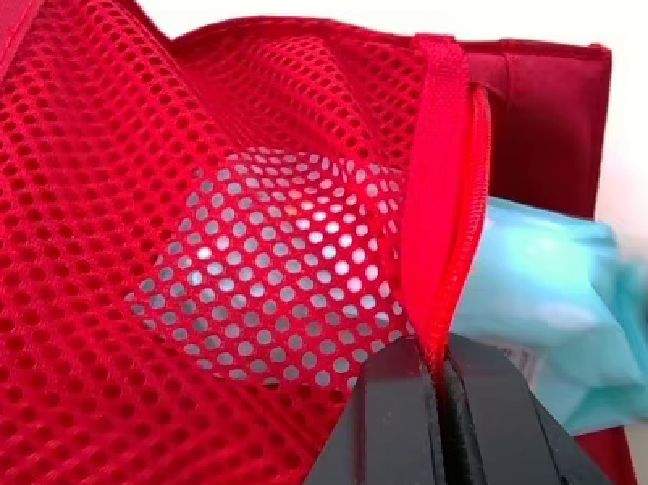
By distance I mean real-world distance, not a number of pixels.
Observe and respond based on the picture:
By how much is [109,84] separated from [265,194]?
45 mm

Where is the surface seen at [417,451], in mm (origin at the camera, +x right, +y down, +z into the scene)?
(10, 21, 63)

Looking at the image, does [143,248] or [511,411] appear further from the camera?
[143,248]

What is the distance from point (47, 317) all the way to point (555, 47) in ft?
0.377

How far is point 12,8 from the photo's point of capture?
14.5 cm

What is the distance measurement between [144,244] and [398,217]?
47mm

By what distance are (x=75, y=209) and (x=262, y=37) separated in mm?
62

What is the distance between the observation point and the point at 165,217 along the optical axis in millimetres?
121

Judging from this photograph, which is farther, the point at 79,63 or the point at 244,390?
the point at 79,63

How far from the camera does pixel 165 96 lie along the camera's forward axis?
0.444 ft

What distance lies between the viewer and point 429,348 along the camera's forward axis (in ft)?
0.307

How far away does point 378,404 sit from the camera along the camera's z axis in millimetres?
70

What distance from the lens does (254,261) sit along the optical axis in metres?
0.115

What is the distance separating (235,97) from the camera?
147 mm

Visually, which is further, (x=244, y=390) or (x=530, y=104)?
(x=530, y=104)

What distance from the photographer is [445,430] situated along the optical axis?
7.3 cm

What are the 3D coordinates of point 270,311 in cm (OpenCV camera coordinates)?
(-0.9, 1.2, 11.1)

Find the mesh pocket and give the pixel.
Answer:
(175,311)
